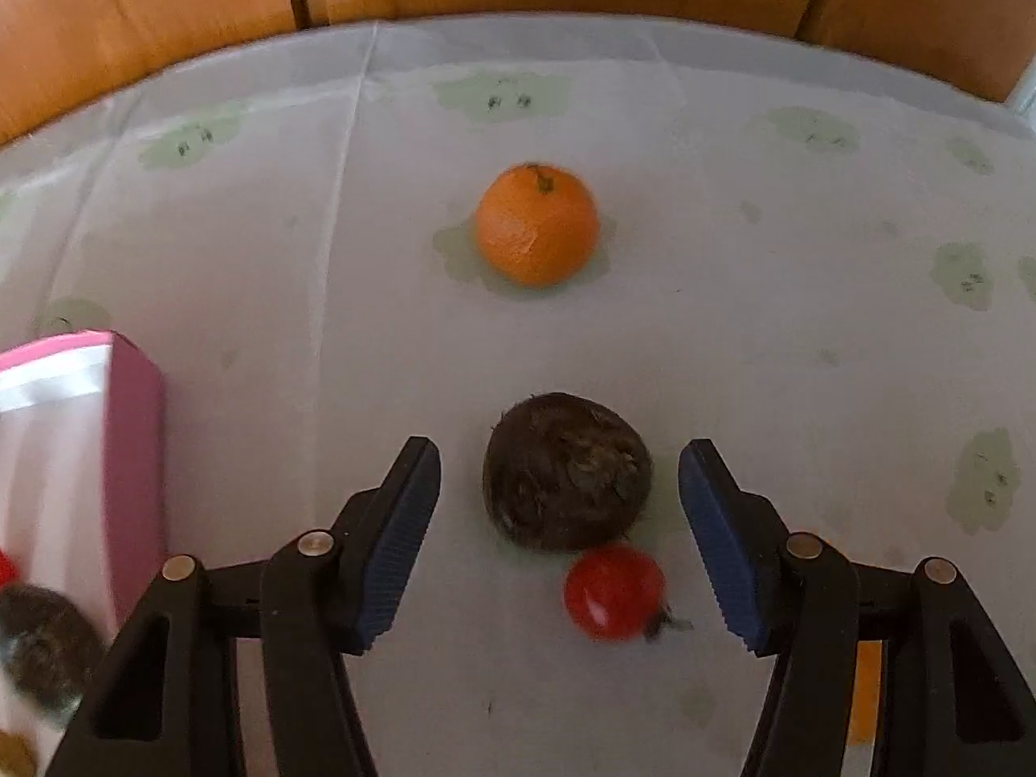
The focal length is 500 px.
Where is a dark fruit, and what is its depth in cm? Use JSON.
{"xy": [568, 472], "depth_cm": 11.7}
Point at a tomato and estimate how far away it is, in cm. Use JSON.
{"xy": [612, 584], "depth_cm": 10.6}
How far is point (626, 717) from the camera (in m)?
0.102
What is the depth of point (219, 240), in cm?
16.3
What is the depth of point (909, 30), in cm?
31.3
